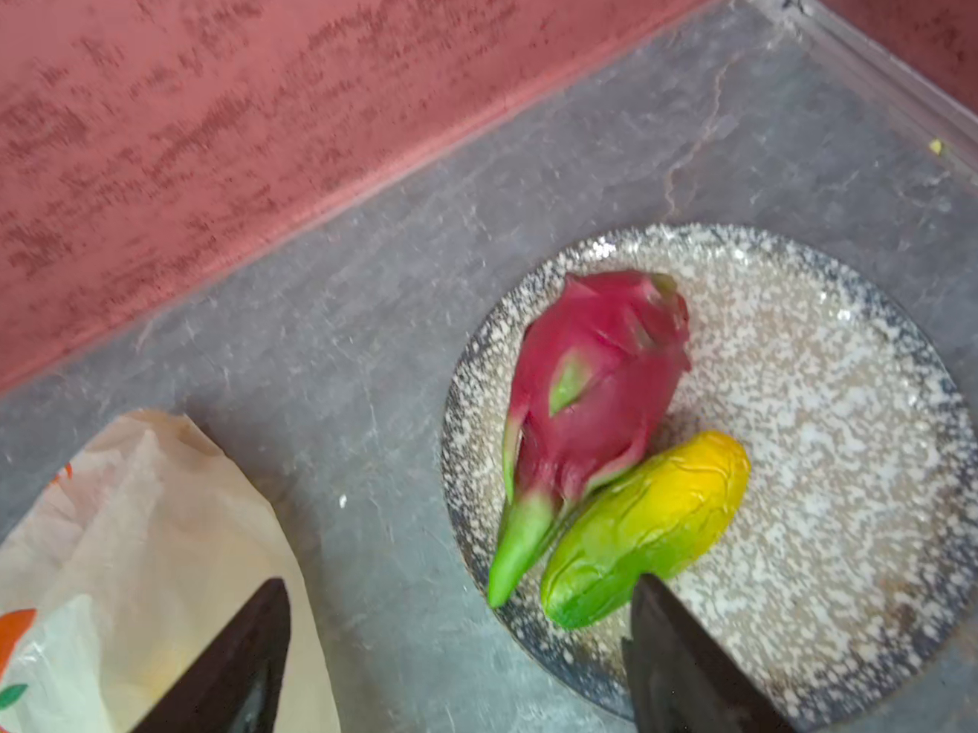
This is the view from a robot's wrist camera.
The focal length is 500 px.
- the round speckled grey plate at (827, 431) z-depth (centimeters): 27
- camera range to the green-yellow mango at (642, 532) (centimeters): 24
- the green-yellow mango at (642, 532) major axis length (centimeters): 12
